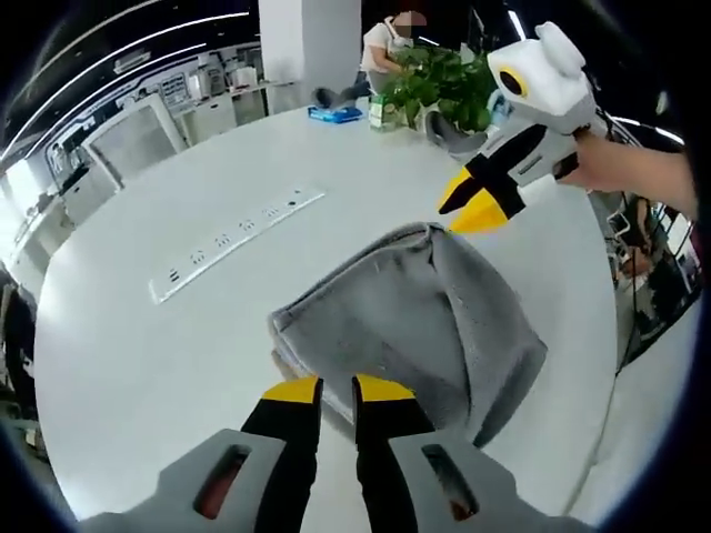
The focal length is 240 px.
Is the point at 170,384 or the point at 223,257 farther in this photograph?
the point at 223,257

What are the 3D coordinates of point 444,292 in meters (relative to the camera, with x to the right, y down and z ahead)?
(0.081, 0.018, 0.183)

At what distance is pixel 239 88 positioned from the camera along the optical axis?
6.064 ft

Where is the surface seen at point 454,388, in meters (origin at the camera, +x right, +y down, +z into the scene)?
(0.075, 0.082, 0.137)

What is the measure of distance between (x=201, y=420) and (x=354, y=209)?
0.317m

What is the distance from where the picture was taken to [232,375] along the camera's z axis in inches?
7.01

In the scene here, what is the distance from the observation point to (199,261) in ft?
0.865

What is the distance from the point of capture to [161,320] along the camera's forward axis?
207mm

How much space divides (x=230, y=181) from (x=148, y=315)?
29.4 centimetres

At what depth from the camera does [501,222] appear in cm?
15.3

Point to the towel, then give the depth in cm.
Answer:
(413, 322), 17.7 cm

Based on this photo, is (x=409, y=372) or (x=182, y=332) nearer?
(x=409, y=372)

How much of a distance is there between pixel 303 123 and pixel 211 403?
74.7cm

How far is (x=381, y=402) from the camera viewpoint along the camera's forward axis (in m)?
0.081

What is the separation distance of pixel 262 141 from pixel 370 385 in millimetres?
635

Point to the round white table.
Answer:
(144,356)

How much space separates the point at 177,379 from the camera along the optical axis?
167 mm

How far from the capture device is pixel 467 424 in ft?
0.384

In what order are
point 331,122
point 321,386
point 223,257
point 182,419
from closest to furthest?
point 321,386
point 182,419
point 223,257
point 331,122
